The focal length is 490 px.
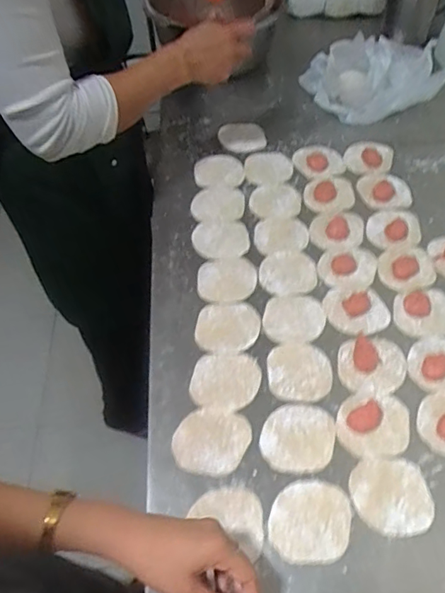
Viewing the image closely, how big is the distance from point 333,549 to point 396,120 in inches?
31.23

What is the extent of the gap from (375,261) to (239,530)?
0.44 m

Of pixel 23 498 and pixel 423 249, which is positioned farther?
pixel 423 249

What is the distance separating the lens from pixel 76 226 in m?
1.00

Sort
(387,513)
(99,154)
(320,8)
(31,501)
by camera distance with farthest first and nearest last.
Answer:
1. (320,8)
2. (99,154)
3. (387,513)
4. (31,501)

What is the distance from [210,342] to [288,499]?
0.23 metres

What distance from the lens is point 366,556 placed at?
49.3cm

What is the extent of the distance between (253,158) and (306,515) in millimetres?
616

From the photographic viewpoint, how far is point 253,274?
73.3cm

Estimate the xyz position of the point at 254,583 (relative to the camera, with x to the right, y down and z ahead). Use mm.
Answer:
(28, 249, 419)

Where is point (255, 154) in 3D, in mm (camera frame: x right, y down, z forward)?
(61, -259, 911)

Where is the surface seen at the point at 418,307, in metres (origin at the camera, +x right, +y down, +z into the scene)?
(0.272, 0.016, 0.679)

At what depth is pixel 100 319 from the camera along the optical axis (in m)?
1.28

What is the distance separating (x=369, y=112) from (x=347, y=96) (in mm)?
52

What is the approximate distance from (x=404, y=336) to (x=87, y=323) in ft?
2.85

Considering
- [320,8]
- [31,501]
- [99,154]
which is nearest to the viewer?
[31,501]

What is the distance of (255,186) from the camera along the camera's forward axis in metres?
0.86

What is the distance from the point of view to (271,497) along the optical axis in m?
0.54

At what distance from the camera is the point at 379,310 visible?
680 millimetres

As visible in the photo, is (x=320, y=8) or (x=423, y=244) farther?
(x=320, y=8)

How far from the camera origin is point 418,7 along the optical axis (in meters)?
1.05

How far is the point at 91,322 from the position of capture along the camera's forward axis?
1.29 metres

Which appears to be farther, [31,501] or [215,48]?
[215,48]
